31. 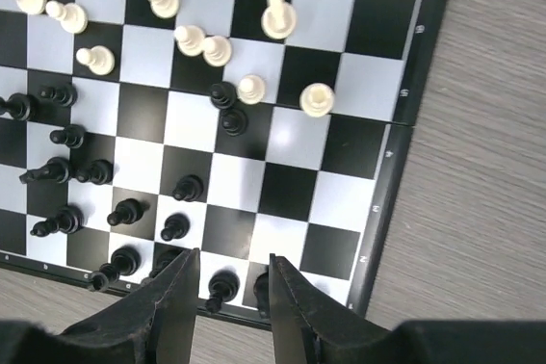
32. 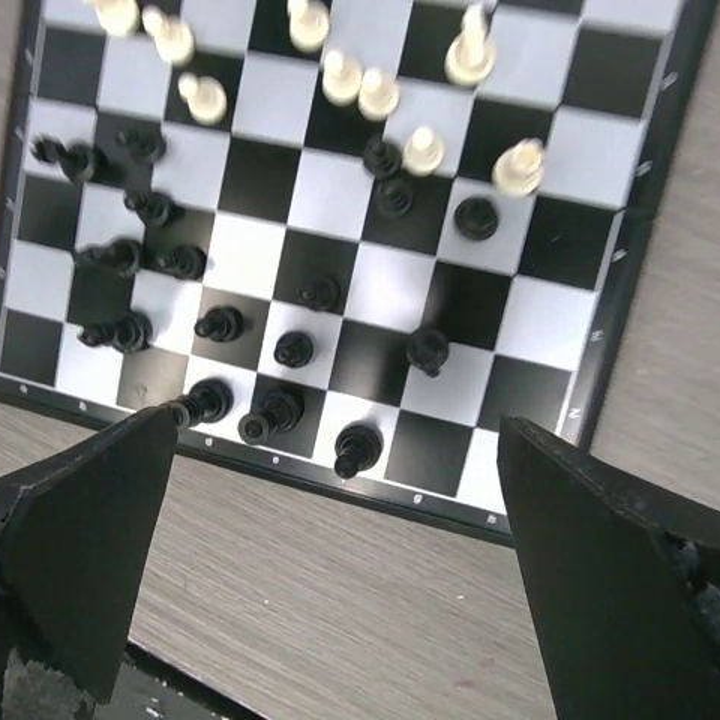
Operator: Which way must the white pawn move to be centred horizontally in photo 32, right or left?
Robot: right
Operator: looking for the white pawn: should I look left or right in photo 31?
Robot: left
